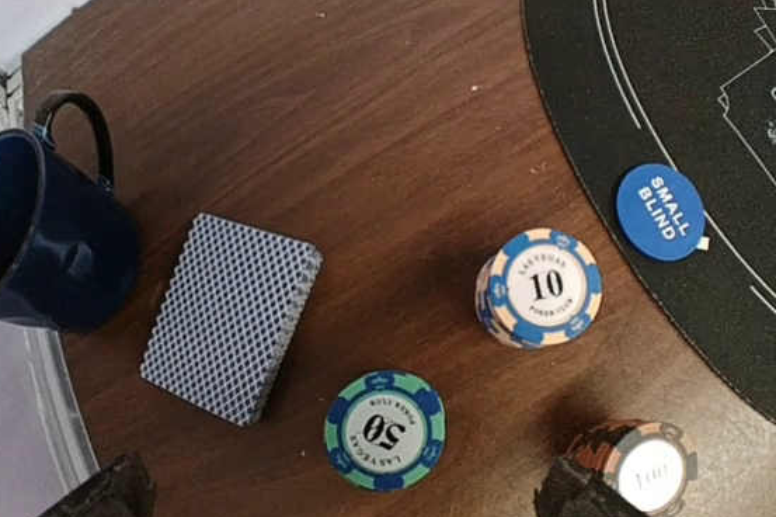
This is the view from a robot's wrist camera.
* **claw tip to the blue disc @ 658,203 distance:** 19 centimeters
